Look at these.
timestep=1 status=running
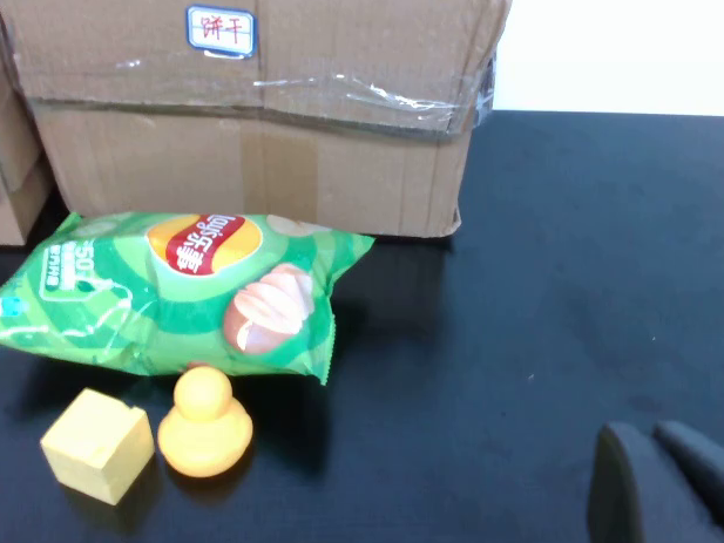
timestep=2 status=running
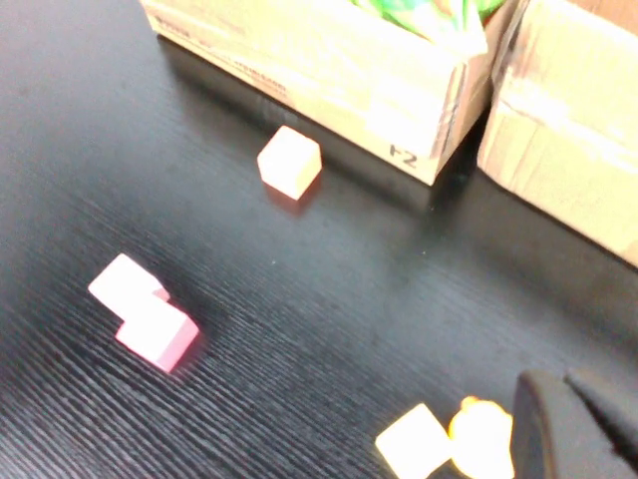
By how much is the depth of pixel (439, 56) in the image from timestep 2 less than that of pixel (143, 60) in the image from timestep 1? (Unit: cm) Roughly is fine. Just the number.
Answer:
6
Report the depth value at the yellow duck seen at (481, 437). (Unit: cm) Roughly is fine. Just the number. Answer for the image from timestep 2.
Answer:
39
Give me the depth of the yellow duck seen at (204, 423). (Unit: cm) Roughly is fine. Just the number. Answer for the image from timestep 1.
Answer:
36
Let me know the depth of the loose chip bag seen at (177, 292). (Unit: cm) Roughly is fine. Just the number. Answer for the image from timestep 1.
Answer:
38
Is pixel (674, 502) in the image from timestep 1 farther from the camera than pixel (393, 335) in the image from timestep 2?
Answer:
Nope.
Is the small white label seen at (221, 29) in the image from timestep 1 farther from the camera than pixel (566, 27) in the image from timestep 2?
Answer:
Yep.
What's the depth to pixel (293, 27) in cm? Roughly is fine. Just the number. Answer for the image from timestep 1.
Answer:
40
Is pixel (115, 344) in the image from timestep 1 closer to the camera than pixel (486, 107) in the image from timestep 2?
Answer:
Yep.
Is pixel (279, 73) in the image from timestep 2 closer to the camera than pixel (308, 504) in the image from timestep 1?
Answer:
Nope.
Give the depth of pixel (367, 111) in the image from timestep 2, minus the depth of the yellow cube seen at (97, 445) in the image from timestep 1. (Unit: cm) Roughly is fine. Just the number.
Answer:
11
